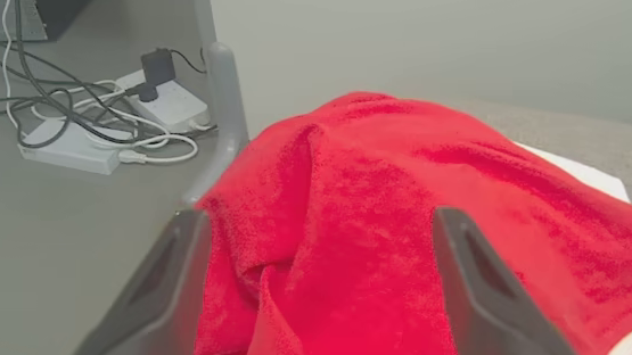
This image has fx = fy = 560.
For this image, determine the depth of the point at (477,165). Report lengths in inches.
Roughly 8.2 in
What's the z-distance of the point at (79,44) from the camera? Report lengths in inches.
Roughly 50.4 in
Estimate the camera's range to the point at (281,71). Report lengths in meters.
Roughly 0.733 m
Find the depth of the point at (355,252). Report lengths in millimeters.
Roughly 167 mm
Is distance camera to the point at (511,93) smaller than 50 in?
Yes
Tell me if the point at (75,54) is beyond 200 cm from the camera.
No
